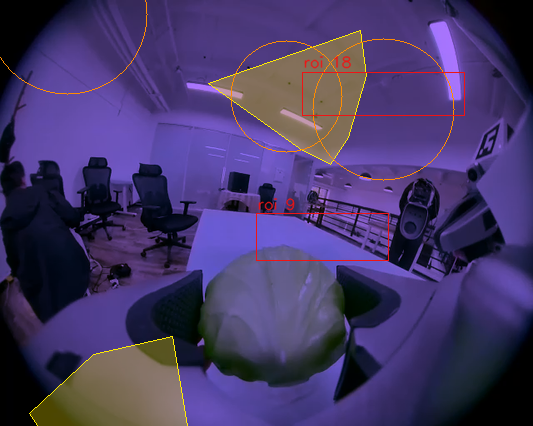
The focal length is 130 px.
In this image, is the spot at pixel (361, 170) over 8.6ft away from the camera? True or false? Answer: true
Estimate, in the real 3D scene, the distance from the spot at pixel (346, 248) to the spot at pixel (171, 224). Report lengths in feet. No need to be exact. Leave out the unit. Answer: 5
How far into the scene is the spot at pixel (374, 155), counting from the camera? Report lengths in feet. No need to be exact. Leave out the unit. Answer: 8
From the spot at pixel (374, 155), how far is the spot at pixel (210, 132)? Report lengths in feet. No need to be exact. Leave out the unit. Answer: 15
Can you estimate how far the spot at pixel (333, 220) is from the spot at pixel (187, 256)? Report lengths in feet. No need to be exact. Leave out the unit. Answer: 14
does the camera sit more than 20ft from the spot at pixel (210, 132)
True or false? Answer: false
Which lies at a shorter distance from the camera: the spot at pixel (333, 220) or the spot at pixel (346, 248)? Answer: spot at pixel (346, 248)
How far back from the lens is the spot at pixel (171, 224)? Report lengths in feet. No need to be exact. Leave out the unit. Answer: 4
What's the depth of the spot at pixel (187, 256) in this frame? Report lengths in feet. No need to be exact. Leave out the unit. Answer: 4
